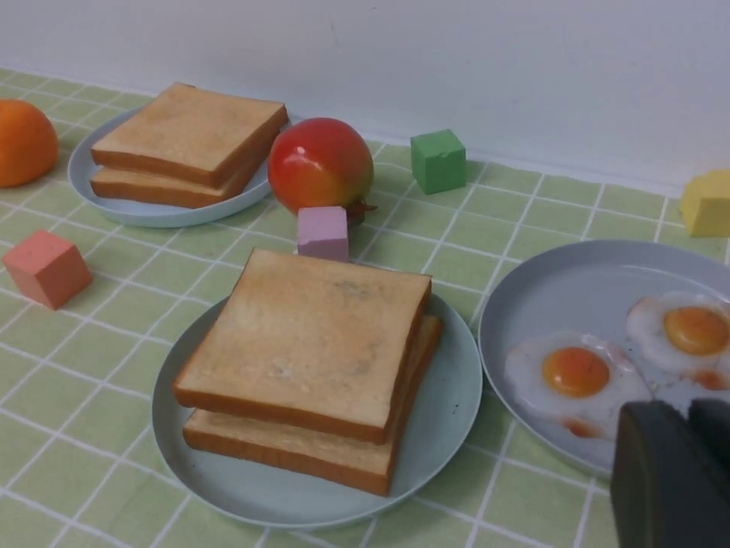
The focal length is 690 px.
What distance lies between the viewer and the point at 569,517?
1.109 ft

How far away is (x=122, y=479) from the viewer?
0.38 metres

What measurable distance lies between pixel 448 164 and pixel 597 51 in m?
0.14

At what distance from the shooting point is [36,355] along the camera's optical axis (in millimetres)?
454

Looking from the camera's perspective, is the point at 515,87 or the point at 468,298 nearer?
the point at 468,298

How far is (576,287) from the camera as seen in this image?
17.90 inches

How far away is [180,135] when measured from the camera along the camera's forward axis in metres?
0.58

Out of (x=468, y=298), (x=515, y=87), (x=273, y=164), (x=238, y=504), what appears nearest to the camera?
(x=238, y=504)

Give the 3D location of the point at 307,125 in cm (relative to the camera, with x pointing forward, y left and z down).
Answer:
(49.7, 4.1, -10.6)

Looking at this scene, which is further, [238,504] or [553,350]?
[553,350]

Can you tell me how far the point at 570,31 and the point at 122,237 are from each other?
14.49 inches

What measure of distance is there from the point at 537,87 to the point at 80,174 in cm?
37.9

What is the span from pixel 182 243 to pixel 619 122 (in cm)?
34.6

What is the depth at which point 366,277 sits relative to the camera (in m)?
0.42

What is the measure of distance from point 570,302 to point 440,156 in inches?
6.34

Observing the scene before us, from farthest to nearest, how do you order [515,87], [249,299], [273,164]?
[515,87] > [273,164] > [249,299]

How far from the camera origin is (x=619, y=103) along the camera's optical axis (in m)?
0.51

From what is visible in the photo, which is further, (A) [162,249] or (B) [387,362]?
(A) [162,249]

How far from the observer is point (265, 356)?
376 millimetres

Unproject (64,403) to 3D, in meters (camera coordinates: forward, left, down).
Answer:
(0.422, 0.179, 0.077)

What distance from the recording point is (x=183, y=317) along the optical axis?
469 millimetres

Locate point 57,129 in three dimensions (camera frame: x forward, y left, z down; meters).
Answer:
(0.677, 0.291, -0.137)

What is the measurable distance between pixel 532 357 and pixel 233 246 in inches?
9.46
